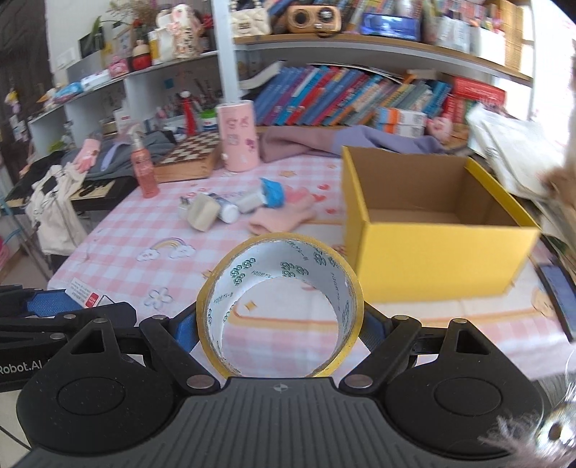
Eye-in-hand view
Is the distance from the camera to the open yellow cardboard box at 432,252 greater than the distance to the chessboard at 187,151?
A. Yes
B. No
B. No
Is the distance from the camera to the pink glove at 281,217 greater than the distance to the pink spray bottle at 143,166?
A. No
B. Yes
A. No
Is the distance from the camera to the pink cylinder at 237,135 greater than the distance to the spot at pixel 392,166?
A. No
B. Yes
B. Yes
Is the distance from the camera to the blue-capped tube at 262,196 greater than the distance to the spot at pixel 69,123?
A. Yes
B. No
B. No
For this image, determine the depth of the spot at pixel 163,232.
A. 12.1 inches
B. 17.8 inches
B. 17.8 inches
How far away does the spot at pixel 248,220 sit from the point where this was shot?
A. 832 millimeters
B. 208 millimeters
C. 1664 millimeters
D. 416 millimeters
D. 416 millimeters
